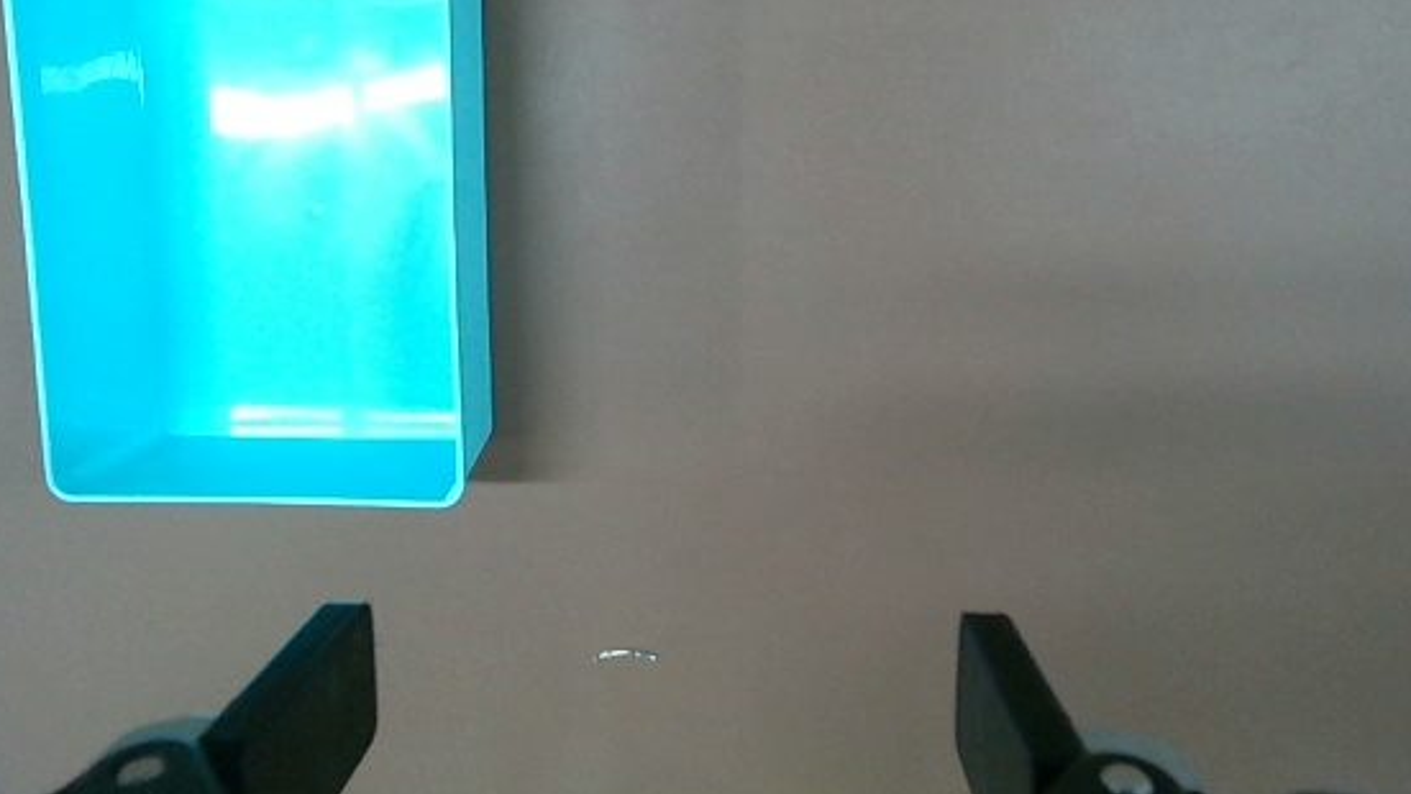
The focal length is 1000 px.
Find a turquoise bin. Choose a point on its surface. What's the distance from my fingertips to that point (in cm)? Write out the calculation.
Where the fingertips would meet: pixel (667, 667), depth: about 16.4 cm
Turquoise bin: pixel (247, 96), depth: about 62.8 cm
Ahead = object depth - fingertip depth = 62.8 - 16.4 = 46.4 cm
Right of the fingertips: about -29.7 cm
Down from the fingertips: about -18.7 cm
Distance = sqrt(ahead^2 + right^2 + down^2) = sqrt(46.4^2 + (-29.7)^2 + (-18.7)^2) = 58.2 cm
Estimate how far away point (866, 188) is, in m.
0.629
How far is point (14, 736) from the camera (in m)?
0.691
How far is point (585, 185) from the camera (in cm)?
63.2
